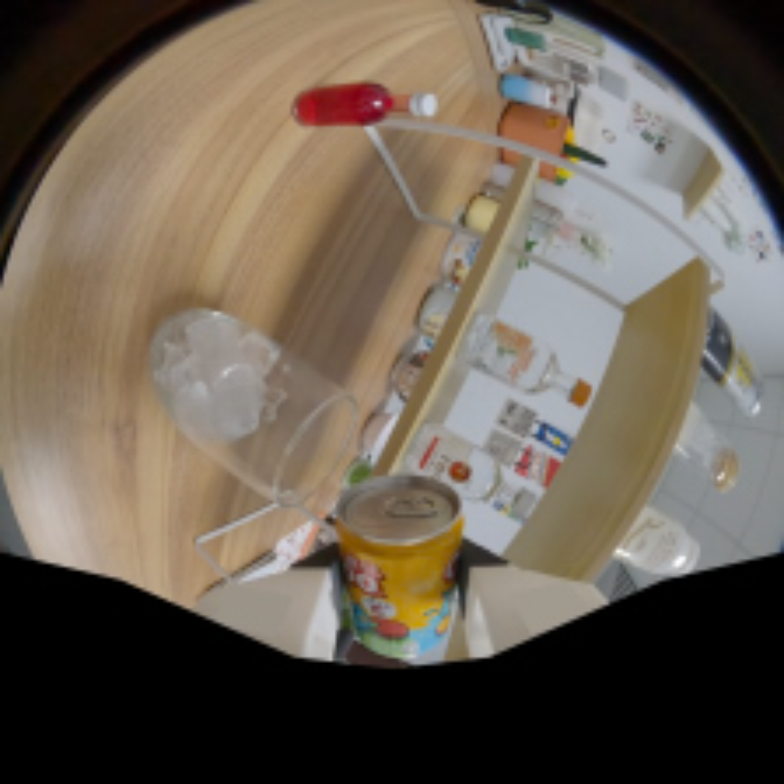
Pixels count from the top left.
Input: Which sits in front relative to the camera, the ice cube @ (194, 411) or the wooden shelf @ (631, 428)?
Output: The ice cube
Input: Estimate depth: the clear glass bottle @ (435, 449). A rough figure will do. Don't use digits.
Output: Twenty centimetres
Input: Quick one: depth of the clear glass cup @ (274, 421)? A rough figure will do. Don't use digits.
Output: Eleven centimetres
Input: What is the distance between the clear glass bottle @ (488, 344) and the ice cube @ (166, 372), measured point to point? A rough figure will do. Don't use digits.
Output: Nineteen centimetres
